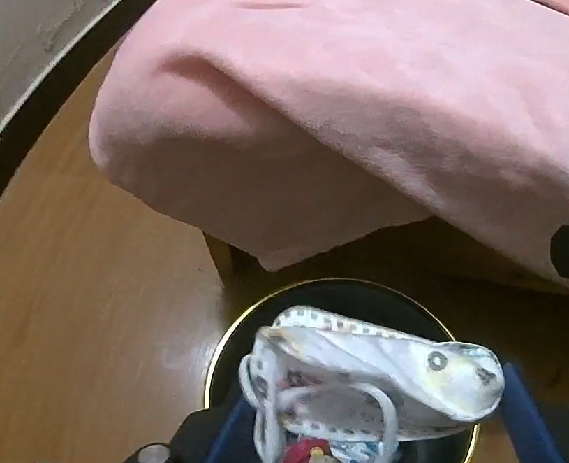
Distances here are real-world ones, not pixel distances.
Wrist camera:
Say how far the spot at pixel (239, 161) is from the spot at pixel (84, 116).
About 32.9 inches
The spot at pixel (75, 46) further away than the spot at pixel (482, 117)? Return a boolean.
True
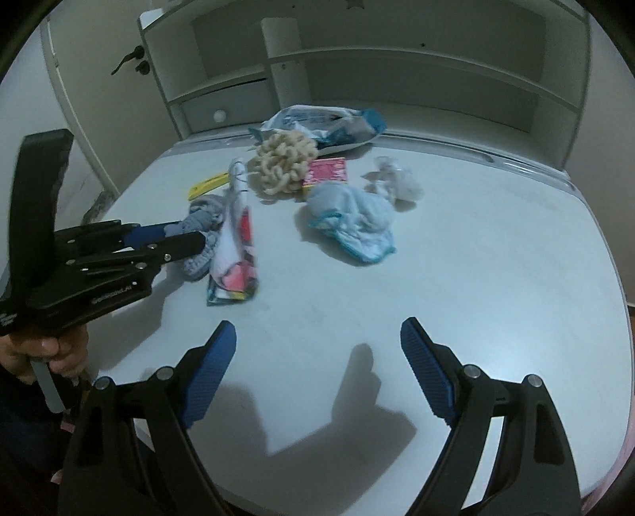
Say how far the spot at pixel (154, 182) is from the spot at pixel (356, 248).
About 14.5 inches
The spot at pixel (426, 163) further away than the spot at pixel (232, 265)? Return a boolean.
True
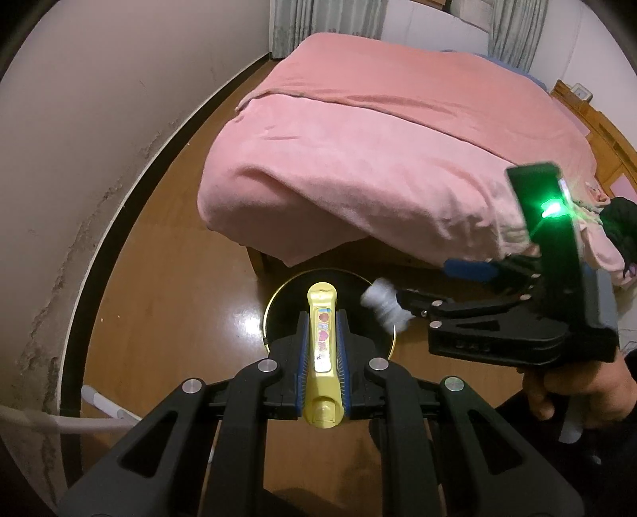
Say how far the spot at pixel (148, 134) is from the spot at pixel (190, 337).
About 34.1 inches
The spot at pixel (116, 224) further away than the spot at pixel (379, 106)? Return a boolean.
True
